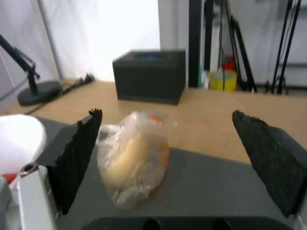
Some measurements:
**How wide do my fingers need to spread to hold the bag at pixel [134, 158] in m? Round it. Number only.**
0.11

